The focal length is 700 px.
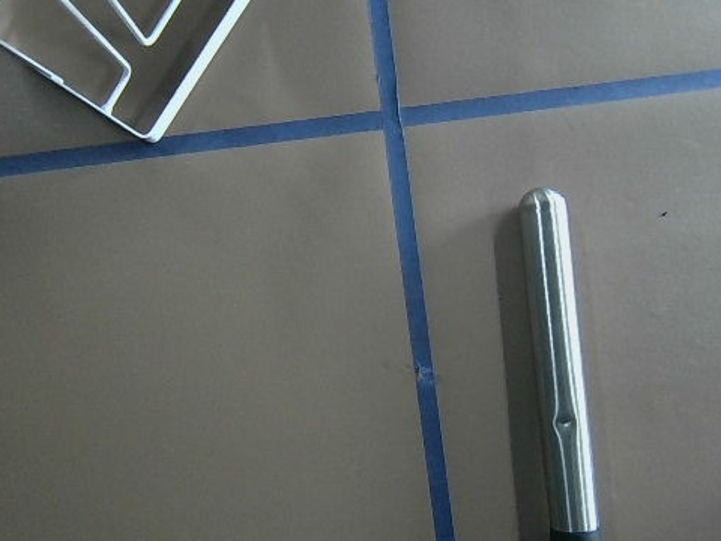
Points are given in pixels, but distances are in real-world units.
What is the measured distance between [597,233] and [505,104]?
83 mm

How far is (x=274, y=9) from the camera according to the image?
364 millimetres

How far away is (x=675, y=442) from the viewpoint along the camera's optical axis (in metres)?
0.363

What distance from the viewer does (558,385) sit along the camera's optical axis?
34.8cm

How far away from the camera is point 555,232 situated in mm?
351

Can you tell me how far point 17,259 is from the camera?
361mm

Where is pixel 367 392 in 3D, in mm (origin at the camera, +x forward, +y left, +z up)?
(362, -4, -64)

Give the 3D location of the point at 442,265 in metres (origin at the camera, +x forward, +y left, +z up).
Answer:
(0.364, -0.043, 0.003)

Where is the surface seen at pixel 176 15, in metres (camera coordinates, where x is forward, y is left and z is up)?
(0.362, 0.093, 0.129)

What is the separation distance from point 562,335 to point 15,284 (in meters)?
0.279

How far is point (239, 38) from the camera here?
1.194 feet

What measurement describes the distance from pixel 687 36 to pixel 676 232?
0.336ft

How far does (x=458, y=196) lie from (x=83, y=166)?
0.193 metres

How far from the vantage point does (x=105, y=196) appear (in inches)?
14.26

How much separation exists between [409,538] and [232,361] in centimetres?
13.1

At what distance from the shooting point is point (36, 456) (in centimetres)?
35.9

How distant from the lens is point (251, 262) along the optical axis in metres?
0.363

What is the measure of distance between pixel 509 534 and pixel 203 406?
0.174m
